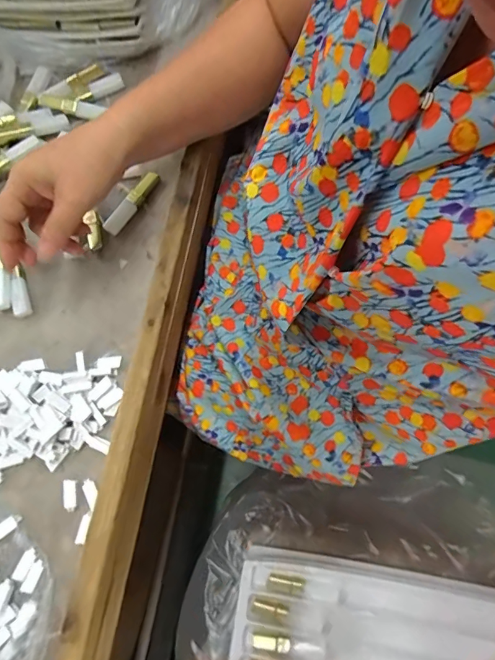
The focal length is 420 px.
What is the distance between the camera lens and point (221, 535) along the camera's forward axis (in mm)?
513

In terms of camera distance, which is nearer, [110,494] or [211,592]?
[110,494]

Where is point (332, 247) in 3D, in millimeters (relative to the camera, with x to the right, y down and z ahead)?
(50, -49, 247)

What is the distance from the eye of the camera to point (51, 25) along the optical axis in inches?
17.03

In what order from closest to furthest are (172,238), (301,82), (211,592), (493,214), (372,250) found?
(493,214), (372,250), (301,82), (172,238), (211,592)

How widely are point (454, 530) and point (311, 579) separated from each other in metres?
0.199

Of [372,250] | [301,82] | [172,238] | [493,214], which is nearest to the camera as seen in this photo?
[493,214]

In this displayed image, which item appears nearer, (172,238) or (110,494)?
(110,494)

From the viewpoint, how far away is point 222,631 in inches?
18.85

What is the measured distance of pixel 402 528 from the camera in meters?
0.528

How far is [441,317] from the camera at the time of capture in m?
0.216

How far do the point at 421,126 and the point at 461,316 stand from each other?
0.092 meters

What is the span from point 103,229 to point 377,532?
1.565 ft

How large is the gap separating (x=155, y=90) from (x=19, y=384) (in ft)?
0.899

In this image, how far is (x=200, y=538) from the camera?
88.6 centimetres

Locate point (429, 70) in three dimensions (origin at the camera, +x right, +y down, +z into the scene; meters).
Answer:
(0.080, -0.114, 0.185)

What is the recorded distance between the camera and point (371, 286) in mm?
231

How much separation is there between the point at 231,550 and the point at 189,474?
1.241 ft

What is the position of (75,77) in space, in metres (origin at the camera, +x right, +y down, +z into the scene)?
(-0.182, -0.268, 0.446)

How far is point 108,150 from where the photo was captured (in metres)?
0.328

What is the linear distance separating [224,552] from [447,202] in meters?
0.473

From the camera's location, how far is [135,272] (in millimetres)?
404

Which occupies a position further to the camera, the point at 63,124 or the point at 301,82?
the point at 63,124
